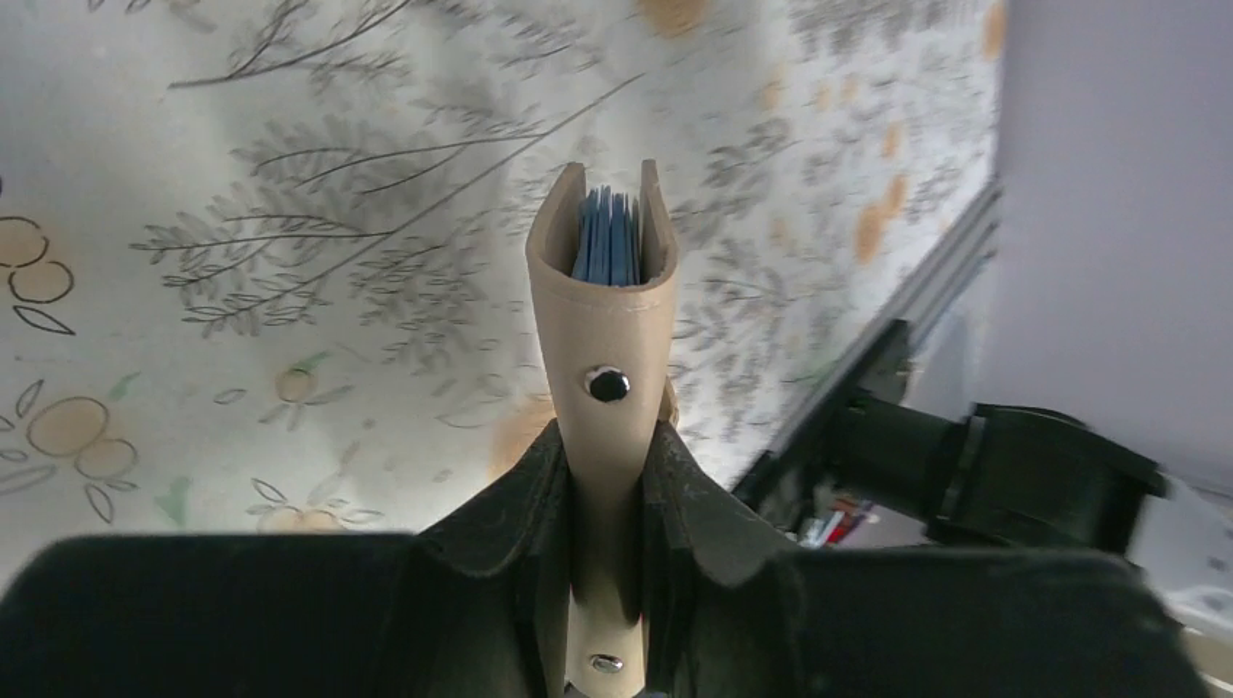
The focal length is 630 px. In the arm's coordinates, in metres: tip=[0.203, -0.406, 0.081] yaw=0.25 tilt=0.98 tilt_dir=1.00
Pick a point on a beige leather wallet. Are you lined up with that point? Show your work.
Beige leather wallet: at (605, 323)
Where the gripper would land if lowered vertically: (461, 379)
Offset right in the image ≈ -0.039 m, after correcting for the viewing angle (in raw pixels, the point is right of the landing spot)
Offset up in the image ≈ 0.039 m
Image right, in the arm's axes = (cos(yaw), sin(yaw)) = (cos(0.25), sin(0.25)) = (0.969, 0.247)
Image up, in the arm's axes = (-sin(yaw), cos(yaw)) = (-0.247, 0.969)
Move = offset right × image right + offset up × image up = -0.039 × (0.969, 0.247) + 0.039 × (-0.247, 0.969) = (-0.047, 0.028) m
Goal = tip + move = (0.203, -0.406) + (-0.047, 0.028) = (0.156, -0.378) m
Distance to move = √((-0.047)² + 0.028²) = 0.055 m
Lined up (within 0.02 m)? 0.055 ≥ 0.02, so no
